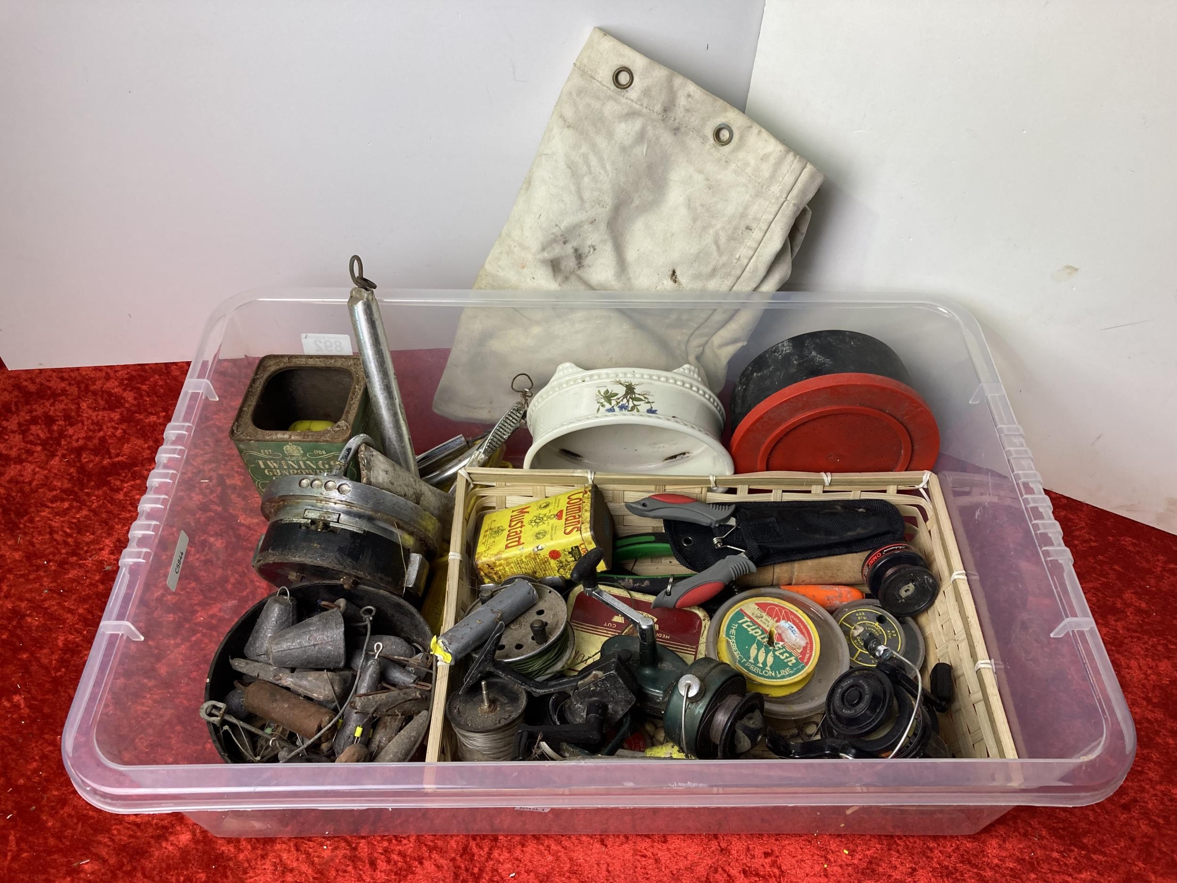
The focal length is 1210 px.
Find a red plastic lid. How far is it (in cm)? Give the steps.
Position in the image: (839, 427)
Opposite edges: (733, 434), (933, 423)
Apparent span = sqrt((933 - 733)^2 + (434 - 423)^2) = 200 px
True span: about 15.6 cm
Distance from the camera = focal length * true span / apparent span = 1210 * 15.6 / 200 = 94.4 cm
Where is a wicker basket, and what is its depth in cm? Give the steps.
Position in the image: (892, 488)
Opposite edges: (455, 511), (972, 610)
Apparent span = sqrt((972 - 455)^2 + (610 - 511)^2) = 526 px
True span: about 40.1 cm
Distance from the camera = focal length * true span / apparent span = 1210 * 40.1 / 526 = 92.2 cm
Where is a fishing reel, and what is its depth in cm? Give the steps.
Position in the image: (681, 685)
Opposite edges: (572, 570), (746, 751)
Apparent span = sqrt((746 - 572)^2 + (751 - 570)^2) = 251 px
True span: about 16.6 cm
Distance from the camera = focal length * true span / apparent span = 1210 * 16.6 / 251 = 80.0 cm
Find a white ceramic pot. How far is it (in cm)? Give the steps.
Position in the image: (629, 423)
Opposite edges: (528, 416), (721, 427)
Apparent span = sqrt((721 - 528)^2 + (427 - 416)^2) = 193 px
True span: about 15.4 cm
Distance from the camera = focal length * true span / apparent span = 1210 * 15.4 / 193 = 96.5 cm
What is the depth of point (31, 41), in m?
0.919
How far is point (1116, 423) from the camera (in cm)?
98.8
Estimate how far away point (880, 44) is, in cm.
88.8
